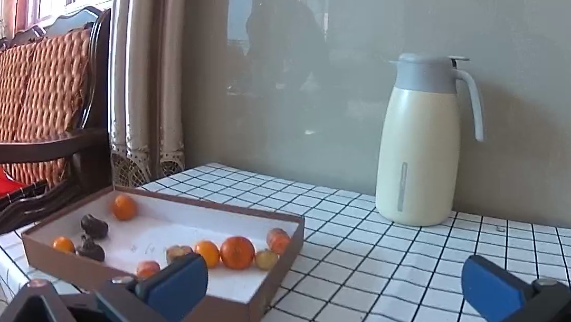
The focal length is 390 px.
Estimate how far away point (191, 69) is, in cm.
92.6
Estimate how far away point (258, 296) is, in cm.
36.1
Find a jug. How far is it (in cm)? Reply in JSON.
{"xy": [420, 149], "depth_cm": 59.9}
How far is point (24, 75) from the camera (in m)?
1.107
